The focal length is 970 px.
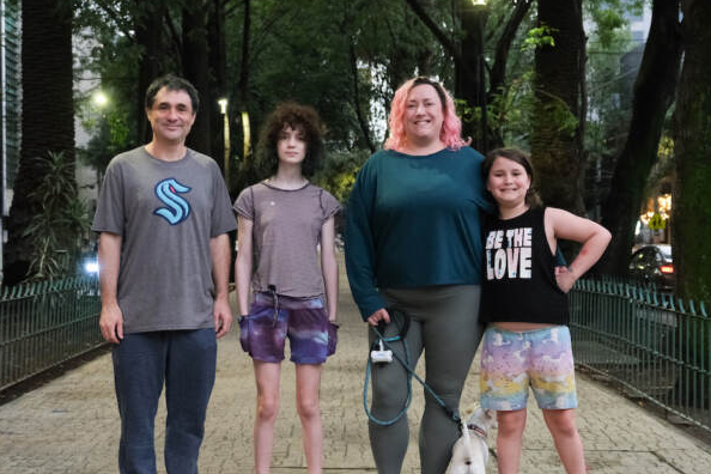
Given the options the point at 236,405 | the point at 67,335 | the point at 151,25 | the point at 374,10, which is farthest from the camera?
the point at 374,10

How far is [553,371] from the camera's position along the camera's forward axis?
450 cm

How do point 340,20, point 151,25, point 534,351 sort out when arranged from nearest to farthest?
point 534,351, point 151,25, point 340,20

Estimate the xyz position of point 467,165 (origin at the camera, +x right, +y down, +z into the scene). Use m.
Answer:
(0.54, -0.34, 4.71)

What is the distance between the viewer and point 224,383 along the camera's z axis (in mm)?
9483

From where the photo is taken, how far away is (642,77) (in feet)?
52.2

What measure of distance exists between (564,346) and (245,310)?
155 centimetres

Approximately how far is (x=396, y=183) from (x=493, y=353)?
0.93m

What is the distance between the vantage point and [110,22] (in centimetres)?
1523

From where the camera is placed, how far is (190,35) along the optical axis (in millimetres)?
16655

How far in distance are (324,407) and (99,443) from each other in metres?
2.14

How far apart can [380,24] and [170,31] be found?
232 inches

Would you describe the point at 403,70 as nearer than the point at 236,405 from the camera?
No

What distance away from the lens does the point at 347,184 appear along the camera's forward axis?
167 ft

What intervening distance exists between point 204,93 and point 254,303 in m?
15.4

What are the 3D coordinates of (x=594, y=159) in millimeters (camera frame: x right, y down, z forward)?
(12627, -4076, 51783)

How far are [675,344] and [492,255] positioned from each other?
4.04m

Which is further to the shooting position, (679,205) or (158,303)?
(679,205)

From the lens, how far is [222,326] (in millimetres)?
4788

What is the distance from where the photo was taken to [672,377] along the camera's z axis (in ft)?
27.0

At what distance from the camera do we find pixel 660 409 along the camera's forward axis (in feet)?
27.7

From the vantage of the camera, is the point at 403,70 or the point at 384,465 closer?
the point at 384,465

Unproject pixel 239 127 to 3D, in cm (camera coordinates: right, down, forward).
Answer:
(-439, -415, 3697)
